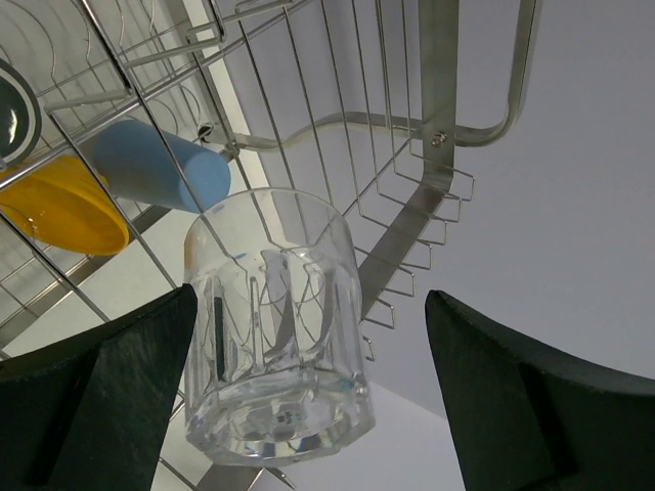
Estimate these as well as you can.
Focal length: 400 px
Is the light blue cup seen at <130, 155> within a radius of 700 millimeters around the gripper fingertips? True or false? True.
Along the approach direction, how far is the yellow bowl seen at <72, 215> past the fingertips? About 18.3 centimeters.
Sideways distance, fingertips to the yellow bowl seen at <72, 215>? 24.1 centimeters left.
